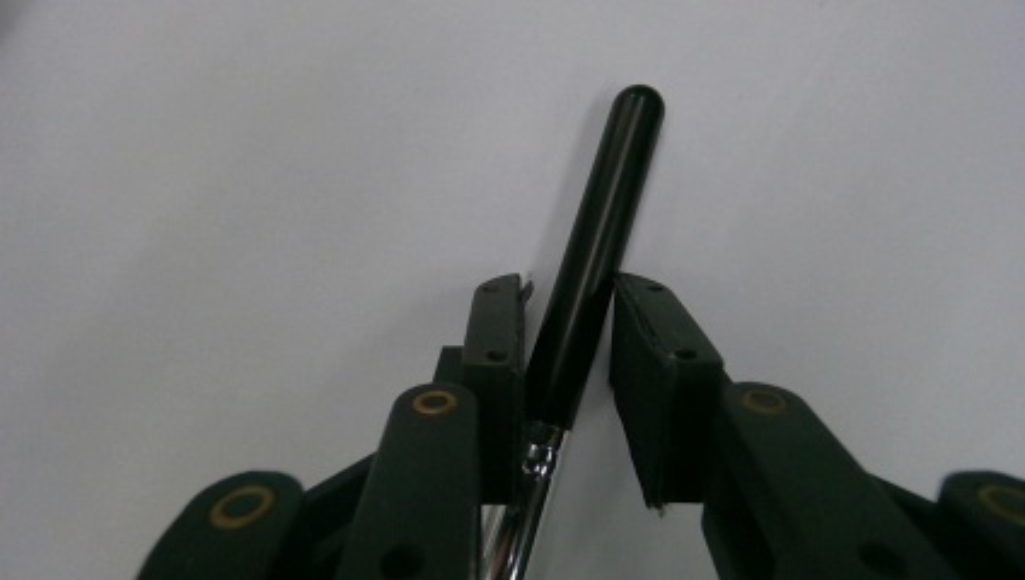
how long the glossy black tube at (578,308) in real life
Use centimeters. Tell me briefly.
The longest side of the glossy black tube at (578,308) is approximately 6.4 centimetres.
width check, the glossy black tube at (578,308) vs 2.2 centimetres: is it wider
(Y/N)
N.
